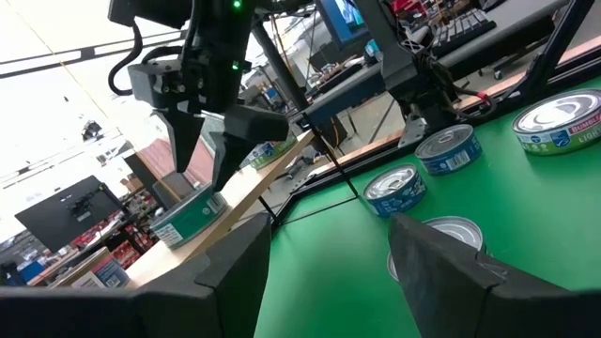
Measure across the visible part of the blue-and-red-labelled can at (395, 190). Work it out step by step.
Actual span: about 7.6 cm
Opposite edges: (370, 203), (421, 178)
Apparent span = sqrt((421 - 370)^2 + (203 - 178)^2) = 57 px
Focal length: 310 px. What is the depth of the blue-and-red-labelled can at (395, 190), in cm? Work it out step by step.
Distance from the camera = focal length * actual span / apparent span = 310 * 7.6 / 57 = 41.3 cm
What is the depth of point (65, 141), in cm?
416.8
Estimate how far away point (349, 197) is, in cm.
56.2
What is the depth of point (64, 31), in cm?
273.3
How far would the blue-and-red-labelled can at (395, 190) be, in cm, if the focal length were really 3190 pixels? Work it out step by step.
Distance from the camera = focal length * actual span / apparent span = 3190 * 7.6 / 57 = 425.3 cm
